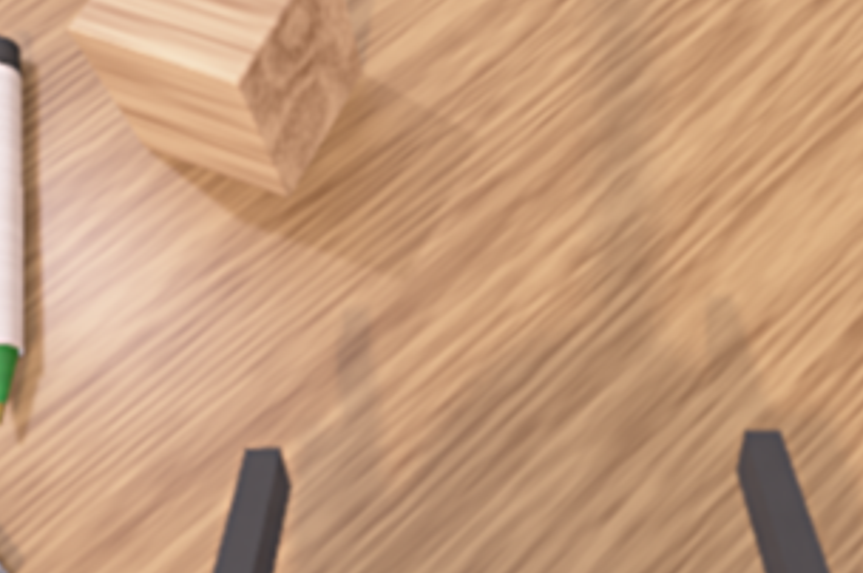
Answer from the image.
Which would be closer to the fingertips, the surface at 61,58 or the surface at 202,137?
the surface at 202,137
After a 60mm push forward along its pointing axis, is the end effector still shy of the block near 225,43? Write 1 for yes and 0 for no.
1
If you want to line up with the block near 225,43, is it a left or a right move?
left
